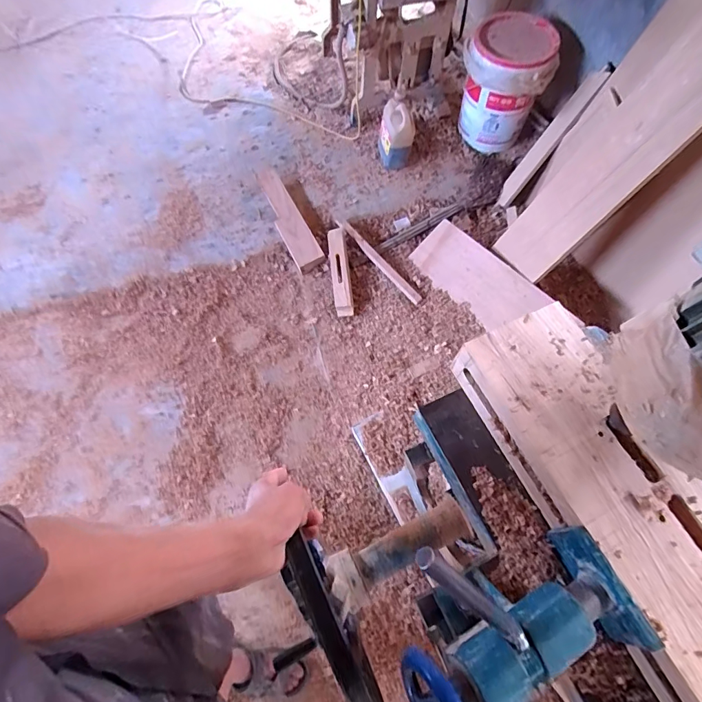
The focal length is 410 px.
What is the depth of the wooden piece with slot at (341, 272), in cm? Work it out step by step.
Endpoints: (334, 228), (345, 317)
Actual size ≈ 33.1 cm
Size in pixels = sqrt((345 - 334)^2 + (317 - 228)^2) = 90 px
Distance = focal length * actual size / size in pixels = 410 * 33.1 / 90 = 150.8 cm
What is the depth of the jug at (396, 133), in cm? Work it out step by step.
Endpoints: (402, 100), (390, 170)
Actual size ≈ 27.9 cm
Size in pixels = sqrt((402 - 390)^2 + (170 - 100)^2) = 71 px
Distance = focal length * actual size / size in pixels = 410 * 27.9 / 71 = 161.1 cm
